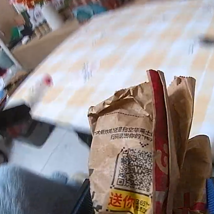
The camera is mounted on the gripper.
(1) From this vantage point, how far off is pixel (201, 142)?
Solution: 12.2 cm
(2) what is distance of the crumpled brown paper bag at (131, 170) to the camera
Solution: 9.5 cm
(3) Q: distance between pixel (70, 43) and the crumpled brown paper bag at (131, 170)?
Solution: 64.8 cm
